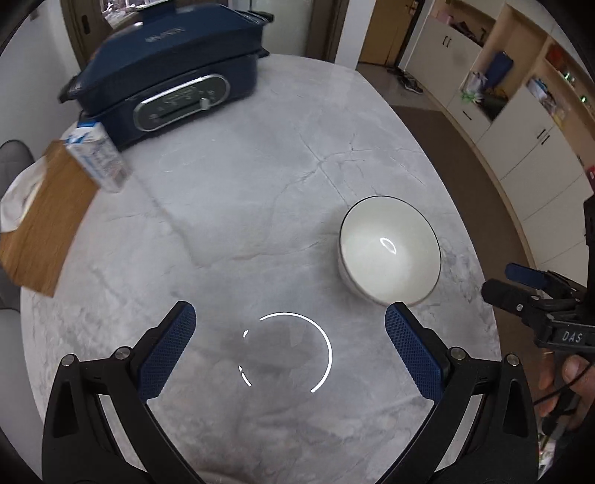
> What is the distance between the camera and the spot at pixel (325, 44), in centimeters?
112.9 centimeters from the camera.
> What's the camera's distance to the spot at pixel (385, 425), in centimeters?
18.6 centimeters, roughly.
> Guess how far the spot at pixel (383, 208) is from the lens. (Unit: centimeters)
Somewhere near 23.1 centimeters.
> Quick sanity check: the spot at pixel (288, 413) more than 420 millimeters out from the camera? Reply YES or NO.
NO
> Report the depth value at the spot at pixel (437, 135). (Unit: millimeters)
It's roughly 1631 millimeters from the lens.
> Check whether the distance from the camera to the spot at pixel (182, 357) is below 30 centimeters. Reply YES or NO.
YES
